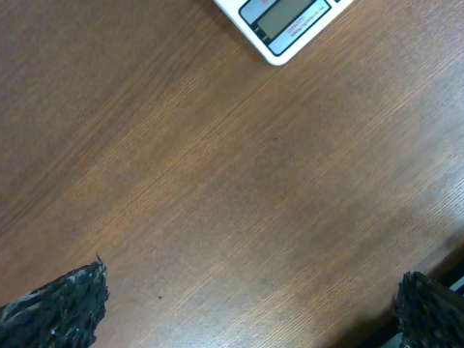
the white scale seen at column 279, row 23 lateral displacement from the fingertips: Right by 2.1 centimetres
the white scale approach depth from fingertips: 24.7 centimetres
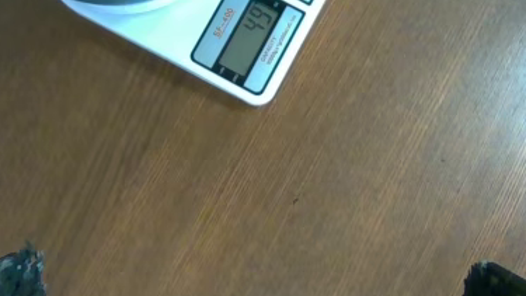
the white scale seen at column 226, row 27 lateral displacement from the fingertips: Left by 2.3 centimetres
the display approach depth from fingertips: 24.4 centimetres
